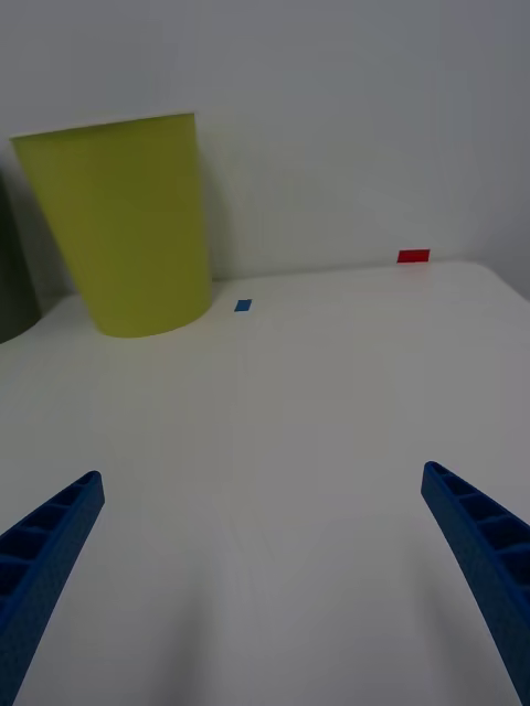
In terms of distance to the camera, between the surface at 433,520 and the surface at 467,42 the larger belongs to the surface at 467,42.
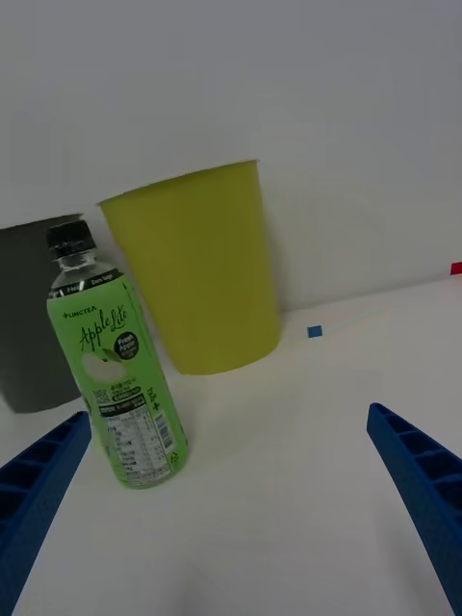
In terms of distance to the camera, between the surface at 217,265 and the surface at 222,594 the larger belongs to the surface at 217,265.
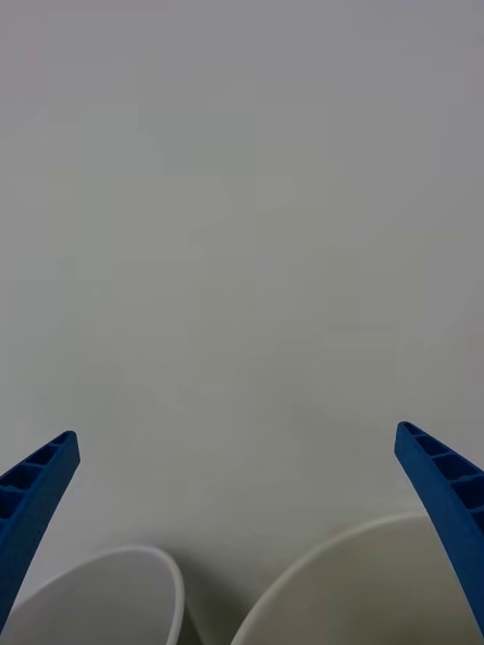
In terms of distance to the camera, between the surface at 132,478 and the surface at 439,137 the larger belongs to the surface at 132,478.
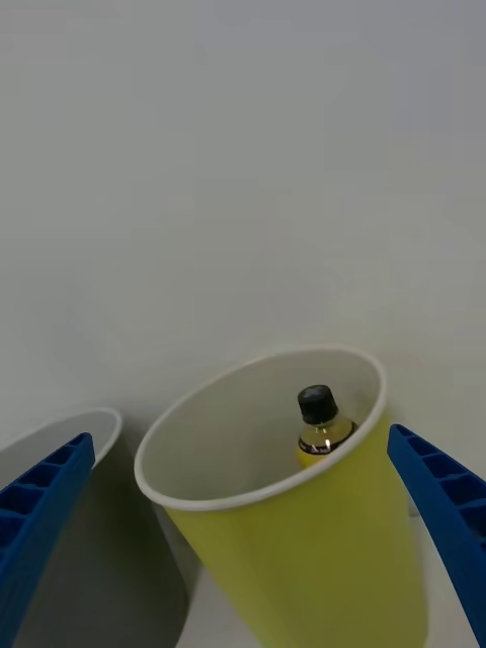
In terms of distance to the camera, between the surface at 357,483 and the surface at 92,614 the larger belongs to the surface at 92,614.
